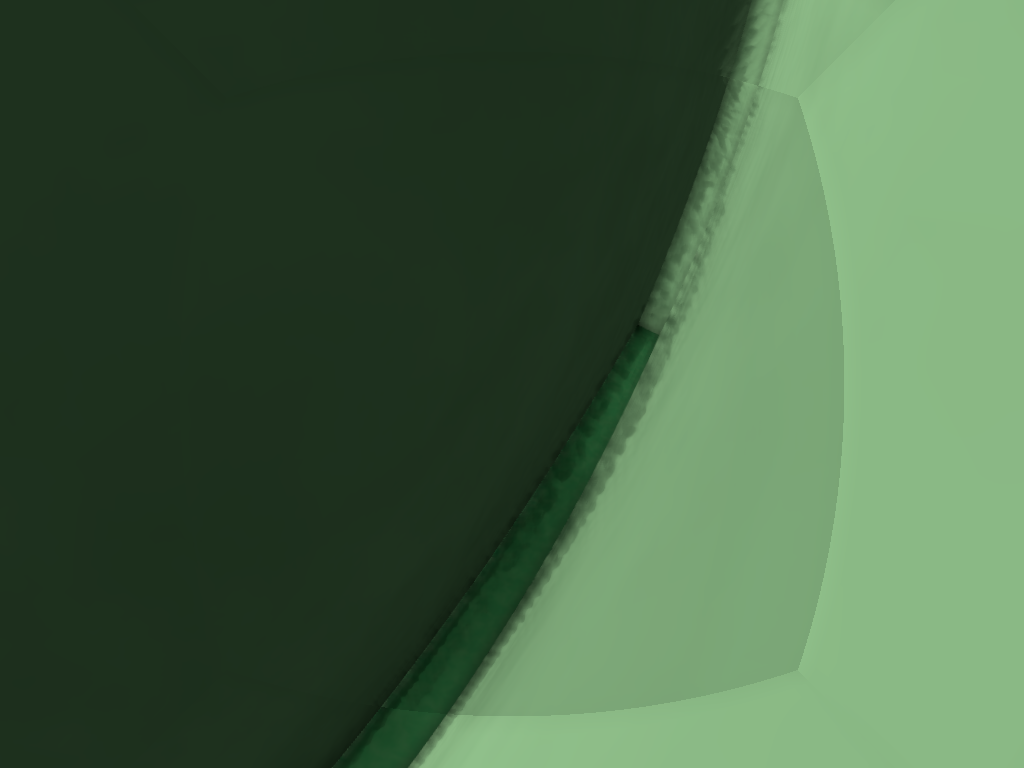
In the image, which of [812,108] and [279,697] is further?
[279,697]

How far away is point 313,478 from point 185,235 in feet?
0.636

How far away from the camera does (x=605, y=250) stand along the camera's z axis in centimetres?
78.3

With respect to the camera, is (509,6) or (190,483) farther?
(509,6)

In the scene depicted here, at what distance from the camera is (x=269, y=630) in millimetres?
282

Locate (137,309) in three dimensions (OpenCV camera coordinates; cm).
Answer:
(-13.6, -2.7, 11.0)

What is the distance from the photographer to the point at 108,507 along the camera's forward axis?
11.9 cm

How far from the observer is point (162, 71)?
2.90 inches

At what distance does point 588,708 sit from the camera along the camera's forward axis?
0.060m

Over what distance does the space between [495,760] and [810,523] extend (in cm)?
12.1

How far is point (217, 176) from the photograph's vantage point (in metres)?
0.117

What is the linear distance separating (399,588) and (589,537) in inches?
17.39

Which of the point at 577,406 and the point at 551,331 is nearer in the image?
the point at 551,331

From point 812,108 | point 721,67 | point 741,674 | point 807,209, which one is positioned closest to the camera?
point 741,674

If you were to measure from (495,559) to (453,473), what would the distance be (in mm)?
1072

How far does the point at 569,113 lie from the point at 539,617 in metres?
0.439

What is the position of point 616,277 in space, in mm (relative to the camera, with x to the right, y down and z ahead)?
(273, -279, 1061)

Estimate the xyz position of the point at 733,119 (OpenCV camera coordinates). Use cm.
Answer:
(132.2, -157.8, 193.9)

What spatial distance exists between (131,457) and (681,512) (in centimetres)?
20.3

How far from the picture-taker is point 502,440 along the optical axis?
0.739m

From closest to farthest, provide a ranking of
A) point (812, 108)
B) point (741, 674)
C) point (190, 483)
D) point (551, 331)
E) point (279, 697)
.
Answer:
point (741, 674), point (812, 108), point (190, 483), point (279, 697), point (551, 331)

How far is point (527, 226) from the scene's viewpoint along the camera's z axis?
1.310ft

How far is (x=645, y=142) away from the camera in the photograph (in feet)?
2.218
